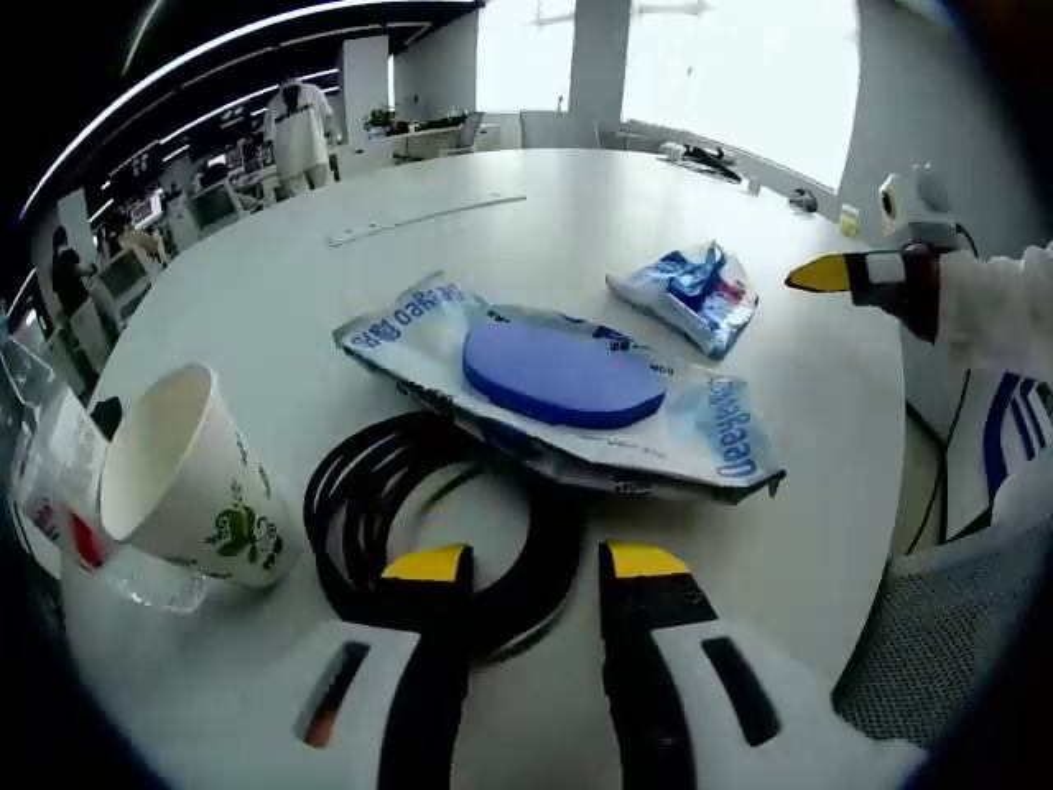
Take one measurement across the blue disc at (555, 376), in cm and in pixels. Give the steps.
Actual span ~ 9.9 cm
Endpoints: (461, 357), (664, 400)
Apparent span = sqrt((664 - 461)**2 + (400 - 357)**2) = 208 px
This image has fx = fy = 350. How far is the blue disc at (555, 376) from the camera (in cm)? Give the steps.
Distance = focal length * actual span / apparent span = 350 * 9.9 / 208 = 16.7 cm
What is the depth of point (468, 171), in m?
0.64
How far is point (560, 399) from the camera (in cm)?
14.5
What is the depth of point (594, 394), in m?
0.15
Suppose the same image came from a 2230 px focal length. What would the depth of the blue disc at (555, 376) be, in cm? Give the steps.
Distance = focal length * actual span / apparent span = 2230 * 9.9 / 208 = 106.1 cm
